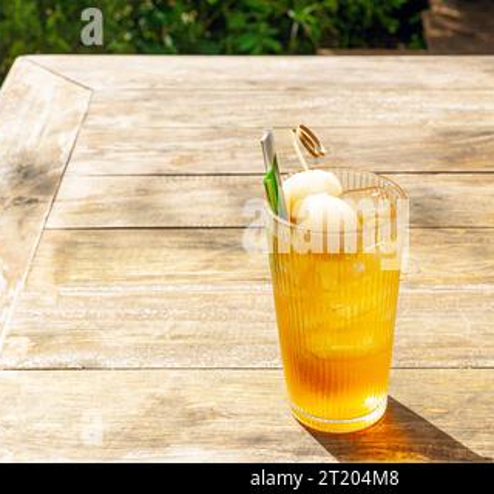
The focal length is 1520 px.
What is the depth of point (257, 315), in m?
1.03
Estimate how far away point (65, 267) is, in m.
1.08
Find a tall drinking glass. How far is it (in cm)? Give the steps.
Position in the image: (340, 304)
Edge pixels: (328, 431), (352, 172)
Size in pixels = √((352 − 328)² + (431 − 172)²) = 260 px
Physical size ≈ 15.5 cm
Distance = focal length × physical size ÷ size in pixels = 1520 × 15.5 ÷ 260 = 90.6 cm
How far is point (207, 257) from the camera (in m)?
1.09
